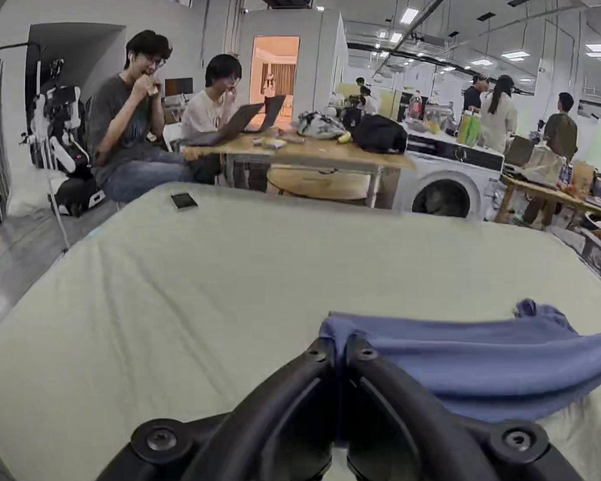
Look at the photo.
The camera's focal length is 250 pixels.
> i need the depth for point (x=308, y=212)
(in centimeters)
approximately 86.2 centimeters
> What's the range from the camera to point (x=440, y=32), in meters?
approximately 5.046 meters
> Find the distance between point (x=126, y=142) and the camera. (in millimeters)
approximately 1040 millimeters
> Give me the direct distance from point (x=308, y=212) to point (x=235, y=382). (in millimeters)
approximately 622 millimeters
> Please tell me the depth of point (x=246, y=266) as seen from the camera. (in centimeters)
approximately 58.6 centimeters
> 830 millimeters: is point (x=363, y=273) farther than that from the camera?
no
